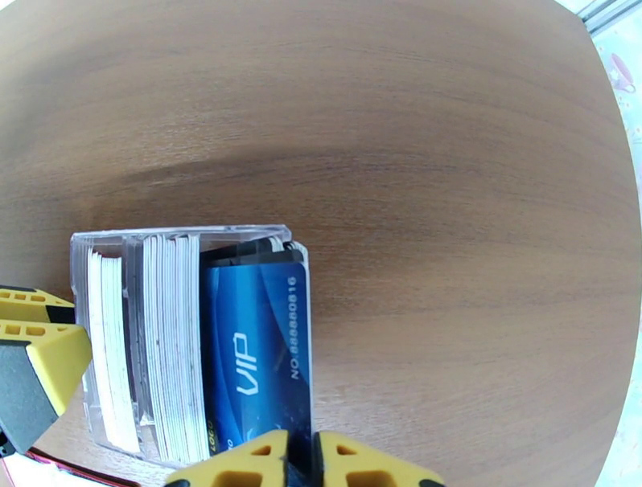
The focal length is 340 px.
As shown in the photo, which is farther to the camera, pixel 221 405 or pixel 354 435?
pixel 354 435

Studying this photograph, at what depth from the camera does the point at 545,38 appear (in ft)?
0.745

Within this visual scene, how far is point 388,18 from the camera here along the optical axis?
0.648ft

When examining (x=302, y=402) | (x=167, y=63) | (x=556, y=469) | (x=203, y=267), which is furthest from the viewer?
(x=556, y=469)

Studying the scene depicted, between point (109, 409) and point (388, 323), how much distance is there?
0.500 ft

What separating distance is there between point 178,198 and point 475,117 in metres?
0.197

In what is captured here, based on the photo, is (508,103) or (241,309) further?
(508,103)

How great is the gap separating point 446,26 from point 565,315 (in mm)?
242

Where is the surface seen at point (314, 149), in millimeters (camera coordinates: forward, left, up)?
(186, 3, 53)

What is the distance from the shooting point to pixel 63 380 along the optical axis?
9.6 cm

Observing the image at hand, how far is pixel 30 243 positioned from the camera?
0.520 feet

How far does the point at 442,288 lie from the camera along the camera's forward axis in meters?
0.191

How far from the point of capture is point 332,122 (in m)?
0.188

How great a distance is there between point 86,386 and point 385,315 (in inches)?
6.50

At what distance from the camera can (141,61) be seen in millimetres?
173

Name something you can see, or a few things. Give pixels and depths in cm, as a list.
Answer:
- blue VIP card (257, 353): 9.8 cm
- credit cards (160, 337): 11.3 cm

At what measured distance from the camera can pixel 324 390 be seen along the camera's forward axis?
18.0cm

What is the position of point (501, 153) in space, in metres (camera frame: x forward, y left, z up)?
(0.203, -0.125, 0.064)
